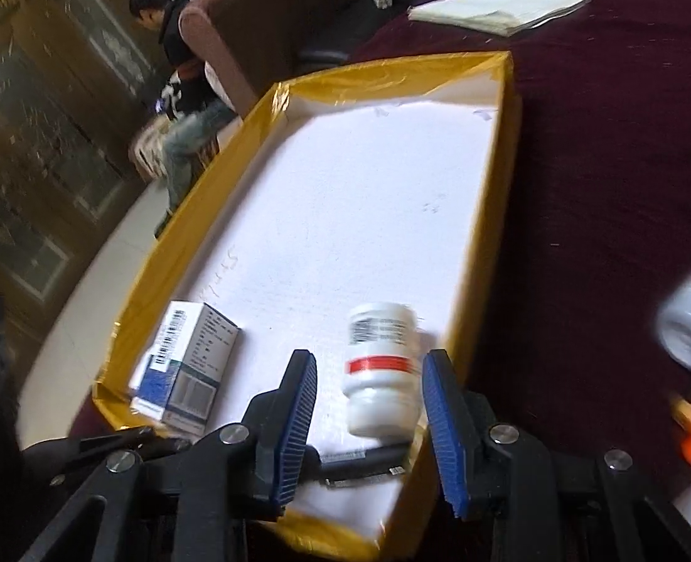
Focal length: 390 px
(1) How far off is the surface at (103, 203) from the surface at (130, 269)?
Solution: It's about 0.941 m.
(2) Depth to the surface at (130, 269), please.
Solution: About 2.033 m from the camera.
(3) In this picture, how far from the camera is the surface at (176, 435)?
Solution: Estimated at 0.195 m.
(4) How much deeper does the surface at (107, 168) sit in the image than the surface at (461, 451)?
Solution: The surface at (107, 168) sits 2.418 m further back.
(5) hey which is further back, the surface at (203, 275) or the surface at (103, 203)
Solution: It's the surface at (103, 203).
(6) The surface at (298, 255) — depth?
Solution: Roughly 0.254 m.
